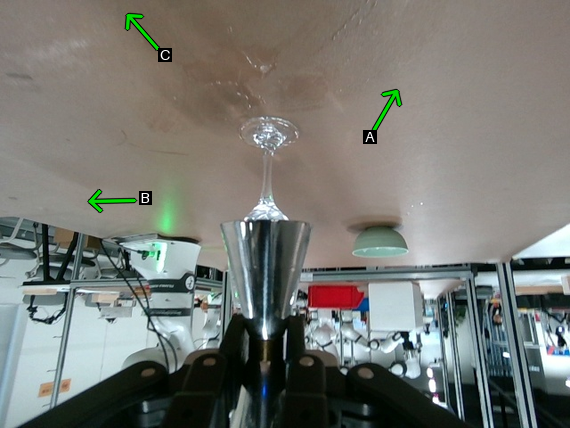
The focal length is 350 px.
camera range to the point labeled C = 0.242 metres.
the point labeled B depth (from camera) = 0.639 metres.
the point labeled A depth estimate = 0.324 metres.
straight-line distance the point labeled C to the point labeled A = 0.232 metres.
